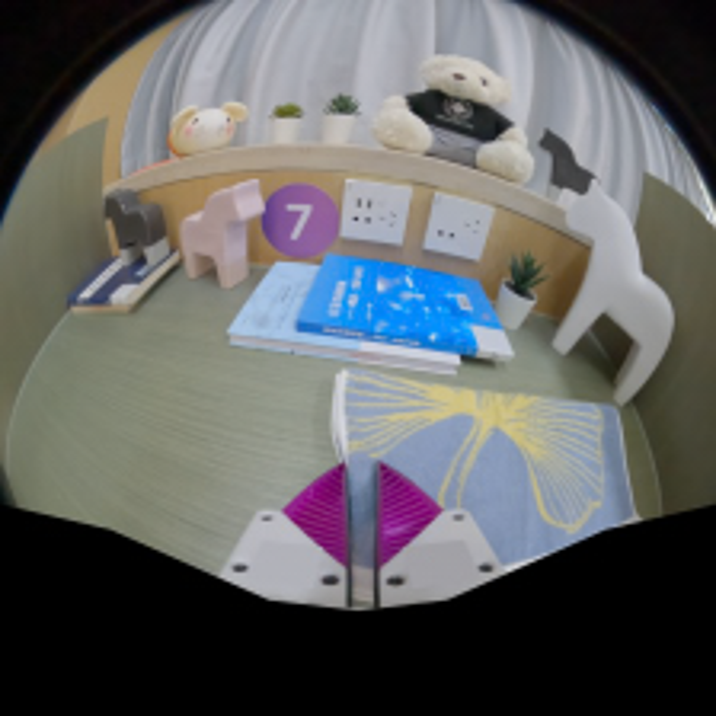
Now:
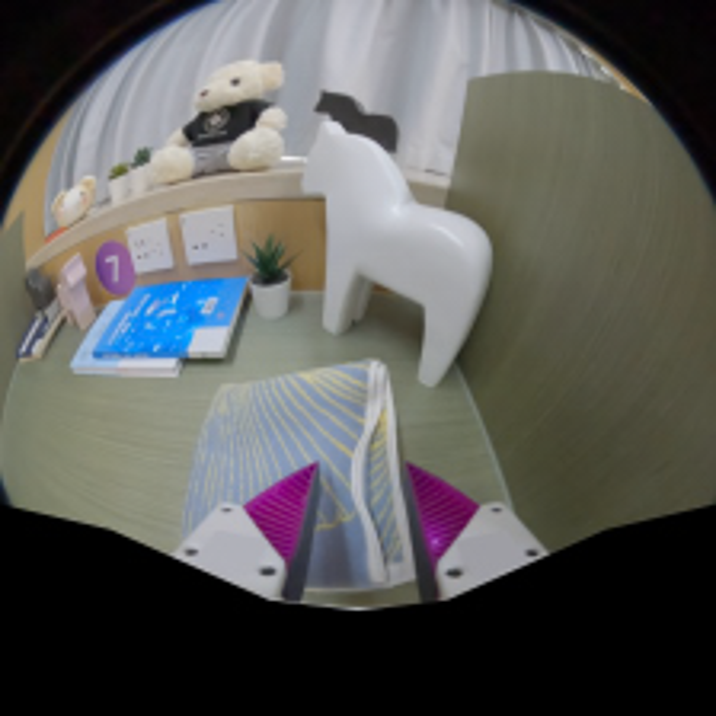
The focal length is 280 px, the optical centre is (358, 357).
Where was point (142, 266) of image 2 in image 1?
[354, 231]
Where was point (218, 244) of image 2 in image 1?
[467, 240]
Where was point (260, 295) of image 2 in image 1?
[510, 305]
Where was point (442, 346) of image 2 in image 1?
[640, 376]
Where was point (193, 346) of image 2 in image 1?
[482, 345]
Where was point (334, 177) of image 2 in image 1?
[604, 231]
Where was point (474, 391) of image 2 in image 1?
[639, 411]
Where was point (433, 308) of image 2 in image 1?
[645, 349]
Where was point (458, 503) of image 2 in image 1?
on the gripper
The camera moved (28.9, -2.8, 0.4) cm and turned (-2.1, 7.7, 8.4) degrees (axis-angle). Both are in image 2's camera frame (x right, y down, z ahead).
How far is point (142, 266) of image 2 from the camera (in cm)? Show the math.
Same point in image 1: (354, 231)
Lens distortion: too large to triangulate
Depth by eye ≈ 34.8 cm
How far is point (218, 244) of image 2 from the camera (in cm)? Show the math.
Same point in image 1: (467, 240)
Lens distortion: too large to triangulate
Depth by eye ≈ 35.7 cm
